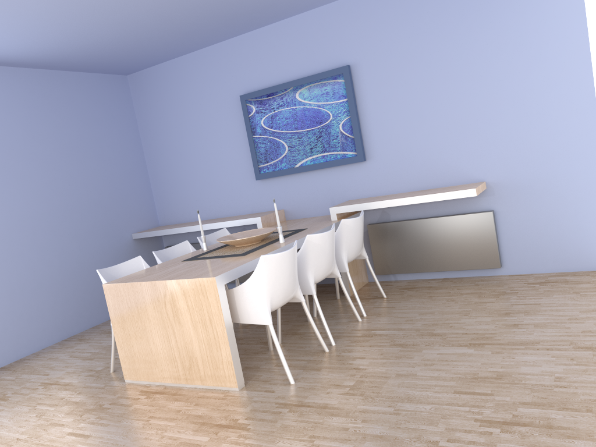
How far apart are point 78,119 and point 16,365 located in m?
2.58

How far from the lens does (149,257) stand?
622 cm

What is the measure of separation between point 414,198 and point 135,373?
2.55 meters

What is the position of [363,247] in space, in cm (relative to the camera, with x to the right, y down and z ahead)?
(57, 21, 447)

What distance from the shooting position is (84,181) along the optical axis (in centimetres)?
553

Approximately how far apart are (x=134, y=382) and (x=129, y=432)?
29.9 inches

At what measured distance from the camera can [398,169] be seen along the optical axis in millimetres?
4805

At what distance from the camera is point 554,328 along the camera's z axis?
10.5 ft

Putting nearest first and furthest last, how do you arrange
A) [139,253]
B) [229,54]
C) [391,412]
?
[391,412] → [229,54] → [139,253]

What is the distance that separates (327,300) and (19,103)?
11.5 feet

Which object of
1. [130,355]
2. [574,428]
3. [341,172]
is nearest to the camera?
[574,428]

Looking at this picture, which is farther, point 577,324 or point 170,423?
point 577,324

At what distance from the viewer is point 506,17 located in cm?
414

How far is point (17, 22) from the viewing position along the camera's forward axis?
3858mm

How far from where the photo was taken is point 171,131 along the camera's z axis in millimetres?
6033

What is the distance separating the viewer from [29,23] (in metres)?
3.92

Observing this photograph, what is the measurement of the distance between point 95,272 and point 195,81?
92.8 inches

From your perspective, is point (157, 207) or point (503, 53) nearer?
point (503, 53)

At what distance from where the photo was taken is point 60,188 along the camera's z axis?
5279 millimetres

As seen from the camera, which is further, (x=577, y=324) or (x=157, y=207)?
(x=157, y=207)

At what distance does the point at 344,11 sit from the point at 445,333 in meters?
3.06

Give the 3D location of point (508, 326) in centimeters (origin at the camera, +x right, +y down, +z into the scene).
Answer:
(137, 67, 335)

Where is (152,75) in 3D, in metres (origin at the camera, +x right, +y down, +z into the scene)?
(-1.70, -1.73, 6.01)
